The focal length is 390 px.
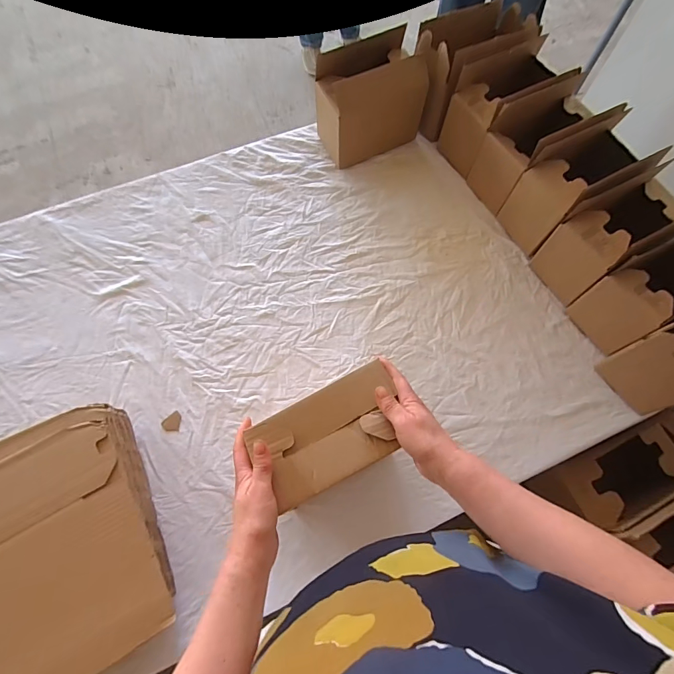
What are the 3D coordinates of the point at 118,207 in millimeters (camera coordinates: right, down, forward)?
(-444, -264, 802)

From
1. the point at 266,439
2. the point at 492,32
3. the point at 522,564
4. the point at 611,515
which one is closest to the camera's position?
the point at 522,564

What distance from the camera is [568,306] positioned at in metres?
0.725

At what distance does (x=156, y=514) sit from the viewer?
59.9cm

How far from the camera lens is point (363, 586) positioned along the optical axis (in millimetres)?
335

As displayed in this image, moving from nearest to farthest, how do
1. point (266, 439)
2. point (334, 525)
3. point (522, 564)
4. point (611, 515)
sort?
1. point (522, 564)
2. point (266, 439)
3. point (334, 525)
4. point (611, 515)

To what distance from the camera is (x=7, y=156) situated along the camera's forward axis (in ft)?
5.750

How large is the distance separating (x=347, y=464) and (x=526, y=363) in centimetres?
41.7

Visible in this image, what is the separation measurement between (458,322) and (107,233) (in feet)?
2.301

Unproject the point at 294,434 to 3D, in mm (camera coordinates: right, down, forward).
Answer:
(-50, 115, 466)

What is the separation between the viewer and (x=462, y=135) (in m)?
0.791

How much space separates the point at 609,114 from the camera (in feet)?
2.269

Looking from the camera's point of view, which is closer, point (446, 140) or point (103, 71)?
point (446, 140)

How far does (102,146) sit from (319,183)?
1.516 m

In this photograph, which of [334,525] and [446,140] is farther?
[446,140]

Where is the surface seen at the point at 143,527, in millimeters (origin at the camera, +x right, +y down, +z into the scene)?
(-250, 247, 511)

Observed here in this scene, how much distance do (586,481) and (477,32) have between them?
33.30 inches

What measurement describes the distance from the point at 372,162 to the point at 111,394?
699 millimetres

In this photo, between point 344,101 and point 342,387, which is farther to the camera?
point 344,101

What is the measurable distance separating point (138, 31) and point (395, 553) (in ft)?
8.613

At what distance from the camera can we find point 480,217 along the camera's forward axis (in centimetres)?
81.7

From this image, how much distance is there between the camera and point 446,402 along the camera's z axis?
2.203ft

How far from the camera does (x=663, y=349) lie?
0.560m
